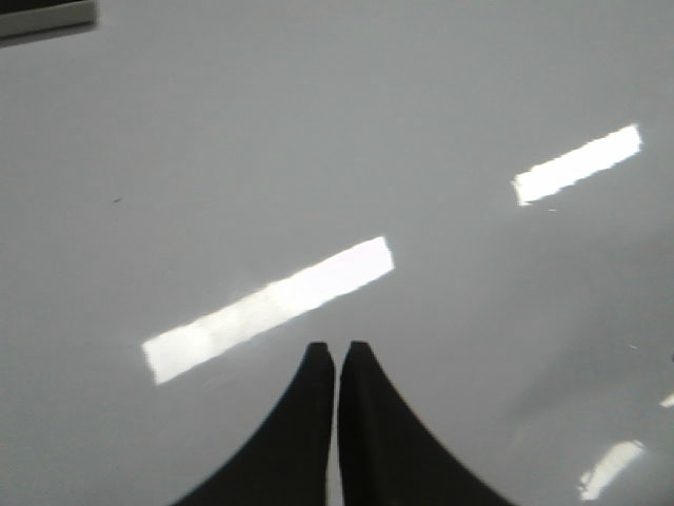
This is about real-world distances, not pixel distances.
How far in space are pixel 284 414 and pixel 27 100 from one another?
36.5 cm

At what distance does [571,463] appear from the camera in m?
0.284

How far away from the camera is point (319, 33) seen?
0.483 meters

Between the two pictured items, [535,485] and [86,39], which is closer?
[535,485]

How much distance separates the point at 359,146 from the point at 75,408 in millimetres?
257

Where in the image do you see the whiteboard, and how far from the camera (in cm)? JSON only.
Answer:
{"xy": [316, 125], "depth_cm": 40.6}

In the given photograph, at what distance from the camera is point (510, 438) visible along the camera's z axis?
0.941 feet

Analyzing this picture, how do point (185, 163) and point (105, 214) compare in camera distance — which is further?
point (185, 163)

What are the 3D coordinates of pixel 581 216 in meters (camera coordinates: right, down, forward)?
(0.189, -0.012, 0.404)

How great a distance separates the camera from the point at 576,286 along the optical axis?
0.361 m

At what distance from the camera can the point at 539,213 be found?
398 mm

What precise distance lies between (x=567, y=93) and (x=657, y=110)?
0.314 feet

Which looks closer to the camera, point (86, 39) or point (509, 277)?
point (509, 277)

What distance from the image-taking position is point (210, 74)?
41.6 cm

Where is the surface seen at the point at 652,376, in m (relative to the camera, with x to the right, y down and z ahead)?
(0.196, 0.090, 0.327)

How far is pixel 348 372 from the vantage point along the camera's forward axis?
99mm

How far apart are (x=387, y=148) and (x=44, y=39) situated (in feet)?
0.903

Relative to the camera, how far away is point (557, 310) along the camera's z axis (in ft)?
1.134
